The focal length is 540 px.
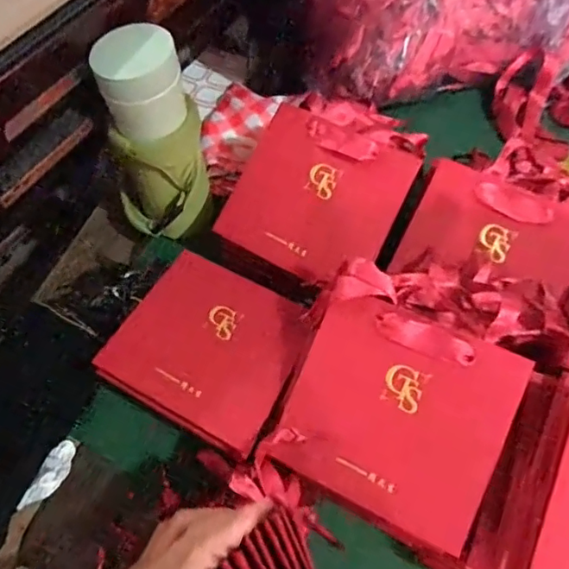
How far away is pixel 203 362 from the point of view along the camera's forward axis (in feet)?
1.44

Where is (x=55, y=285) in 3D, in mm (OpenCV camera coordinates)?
(-241, 1, 543)

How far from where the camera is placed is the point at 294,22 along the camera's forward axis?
63.0cm

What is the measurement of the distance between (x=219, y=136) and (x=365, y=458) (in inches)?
14.71

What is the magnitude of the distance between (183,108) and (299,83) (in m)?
0.26

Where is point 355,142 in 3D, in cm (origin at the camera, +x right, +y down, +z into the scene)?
(6.2, -12.8, 48.6)

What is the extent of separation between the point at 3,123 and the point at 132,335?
0.19 metres

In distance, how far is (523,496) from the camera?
388 mm

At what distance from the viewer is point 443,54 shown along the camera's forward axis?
1.961 ft

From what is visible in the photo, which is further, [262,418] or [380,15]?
[380,15]

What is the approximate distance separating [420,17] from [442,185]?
0.678ft

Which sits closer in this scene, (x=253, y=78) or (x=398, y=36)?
(x=398, y=36)

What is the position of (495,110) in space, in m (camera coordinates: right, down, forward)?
(0.248, -0.211, 0.667)

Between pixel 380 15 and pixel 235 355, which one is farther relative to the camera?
pixel 380 15

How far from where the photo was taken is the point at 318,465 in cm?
40.3

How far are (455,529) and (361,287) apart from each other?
0.556ft

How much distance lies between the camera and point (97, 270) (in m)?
0.58

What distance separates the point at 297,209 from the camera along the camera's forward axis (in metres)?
0.49

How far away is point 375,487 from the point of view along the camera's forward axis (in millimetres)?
401

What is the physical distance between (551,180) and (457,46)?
0.20 metres

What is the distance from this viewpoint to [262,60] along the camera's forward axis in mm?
655

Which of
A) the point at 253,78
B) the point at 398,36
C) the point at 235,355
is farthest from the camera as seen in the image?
the point at 253,78

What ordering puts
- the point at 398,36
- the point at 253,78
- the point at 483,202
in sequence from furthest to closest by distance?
1. the point at 253,78
2. the point at 398,36
3. the point at 483,202
